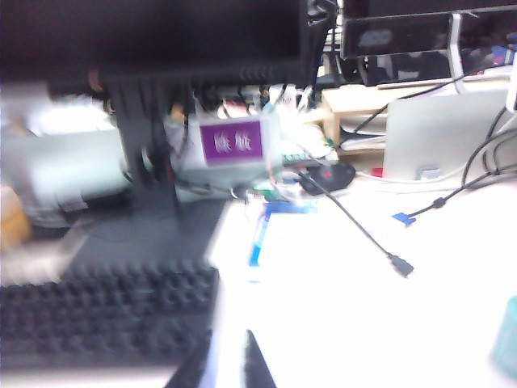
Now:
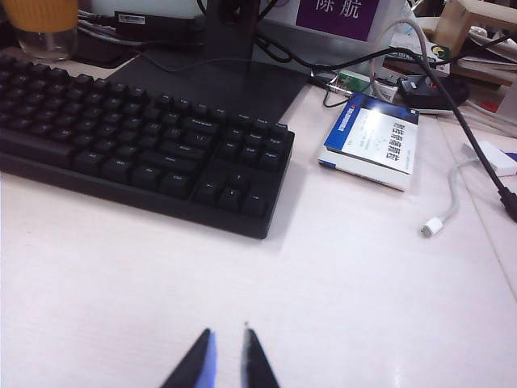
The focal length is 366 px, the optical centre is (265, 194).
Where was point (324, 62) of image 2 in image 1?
[237, 182]
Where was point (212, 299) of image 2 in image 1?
out of view
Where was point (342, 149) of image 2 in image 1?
[262, 262]
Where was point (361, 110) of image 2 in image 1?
[273, 218]
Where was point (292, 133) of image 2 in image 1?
[217, 270]
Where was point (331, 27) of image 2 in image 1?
[233, 159]
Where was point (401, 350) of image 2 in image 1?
out of view
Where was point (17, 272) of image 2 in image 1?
out of view
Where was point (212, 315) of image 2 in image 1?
out of view
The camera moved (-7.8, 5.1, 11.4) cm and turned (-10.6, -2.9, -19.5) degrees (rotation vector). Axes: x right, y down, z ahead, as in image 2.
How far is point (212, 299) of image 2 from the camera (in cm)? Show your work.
Same point in image 1: out of view, so can't triangulate
Estimated depth ≈ 24.6 cm
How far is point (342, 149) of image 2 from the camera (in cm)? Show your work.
Same point in image 1: (262, 262)
Lens distortion: small
Without the rotation = (262, 262) rotated by (10.6, 2.9, 19.5) degrees = (269, 193)
Shift in x = 269 - 342 = -73 px
Pixels from centre = 269 - 265 = 4 px
Depth = (focal length · move right - pixels from centre · move ahead) / shift = (366 · (-7.8) - 4 · 11.4) / (-73) = (-2854.8 - 45.6) / (-73) = -2900.4 / (-73) = 39.7 cm
